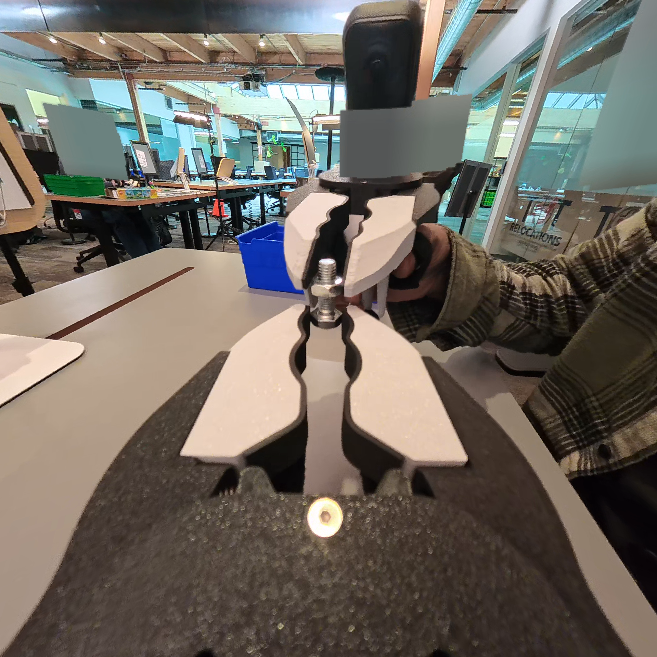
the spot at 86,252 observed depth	2.9m
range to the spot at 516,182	3.5m
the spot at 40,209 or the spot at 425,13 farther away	The spot at 425,13
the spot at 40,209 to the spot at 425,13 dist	4.4m
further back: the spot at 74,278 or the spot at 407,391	The spot at 74,278
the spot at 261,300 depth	0.5m
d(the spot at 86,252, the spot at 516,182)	5.1m
